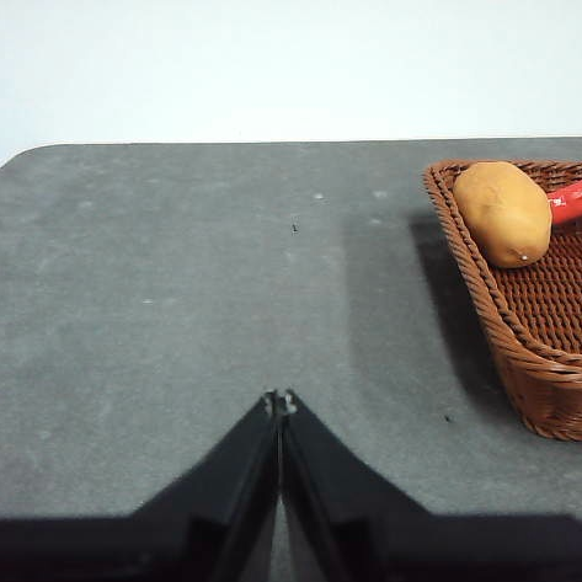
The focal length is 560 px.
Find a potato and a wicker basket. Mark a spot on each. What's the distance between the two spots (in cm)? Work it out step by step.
Potato: at (505, 208), depth ≈ 38.4 cm
Wicker basket: at (572, 322), depth ≈ 35.6 cm
Offset across the image ≈ 8.3 cm
Depth offset = 38.4 - 35.6 = 2.8 cm
Total distance = sqrt(offset across the image^2 + depth offset^2) = sqrt(8.3^2 + 2.8^2) = 8.8 cm
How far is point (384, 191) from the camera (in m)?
0.576
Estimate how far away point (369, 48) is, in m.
0.675
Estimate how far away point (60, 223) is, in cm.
51.0
